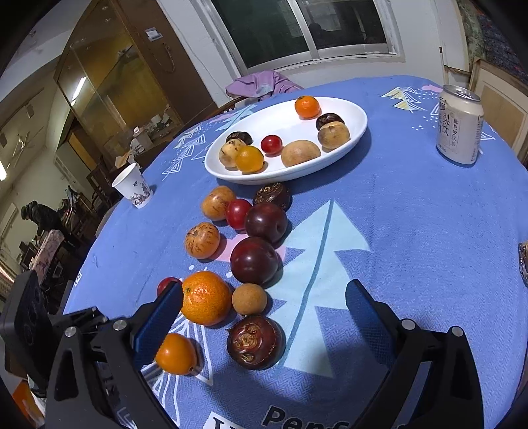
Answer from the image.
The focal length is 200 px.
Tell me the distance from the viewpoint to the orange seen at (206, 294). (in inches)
5.7 in

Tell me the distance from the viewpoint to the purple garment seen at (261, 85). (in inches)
36.0 in

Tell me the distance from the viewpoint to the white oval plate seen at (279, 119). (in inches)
14.2 in

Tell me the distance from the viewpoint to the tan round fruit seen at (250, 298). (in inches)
5.6 in

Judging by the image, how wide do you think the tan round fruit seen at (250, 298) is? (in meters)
0.027 m

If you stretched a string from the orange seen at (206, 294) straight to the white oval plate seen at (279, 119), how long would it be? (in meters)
0.345 m

